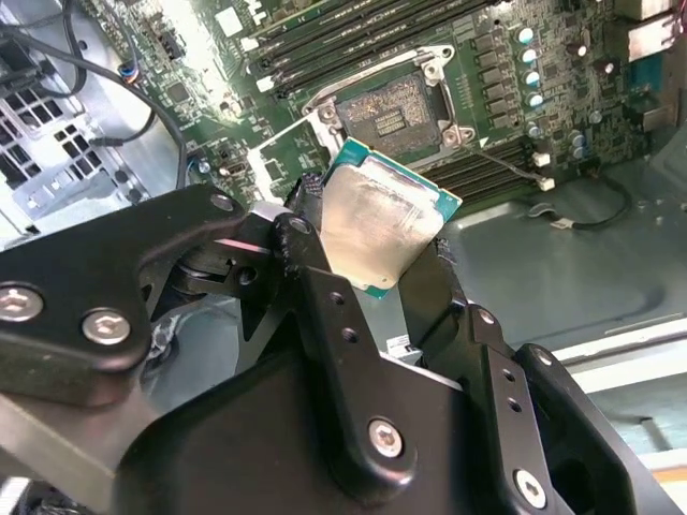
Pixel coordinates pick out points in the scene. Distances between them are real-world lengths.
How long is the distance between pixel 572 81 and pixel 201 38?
0.770 ft

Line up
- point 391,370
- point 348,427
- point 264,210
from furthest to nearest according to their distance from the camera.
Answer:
point 264,210, point 391,370, point 348,427

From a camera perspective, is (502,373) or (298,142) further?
(298,142)

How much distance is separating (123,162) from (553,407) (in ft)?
1.071

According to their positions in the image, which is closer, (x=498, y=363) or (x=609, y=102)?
(x=498, y=363)

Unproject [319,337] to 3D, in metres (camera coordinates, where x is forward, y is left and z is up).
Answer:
(0.076, 0.004, -0.015)

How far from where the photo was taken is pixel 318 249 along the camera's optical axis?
0.353 ft

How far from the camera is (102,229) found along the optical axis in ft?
0.252

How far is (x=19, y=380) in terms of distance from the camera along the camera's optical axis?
2.13 inches

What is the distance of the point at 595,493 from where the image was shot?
8.3 cm

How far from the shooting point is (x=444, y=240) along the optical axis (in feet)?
0.502

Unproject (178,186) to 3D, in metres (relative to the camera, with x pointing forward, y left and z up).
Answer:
(0.275, 0.105, 0.045)

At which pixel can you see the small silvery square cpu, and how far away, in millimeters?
[386, 209], 142 millimeters

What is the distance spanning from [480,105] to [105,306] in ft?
0.892

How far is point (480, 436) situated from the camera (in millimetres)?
77

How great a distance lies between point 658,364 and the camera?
20.1cm

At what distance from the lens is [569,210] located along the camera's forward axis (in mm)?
290

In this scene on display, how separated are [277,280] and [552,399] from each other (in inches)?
2.80
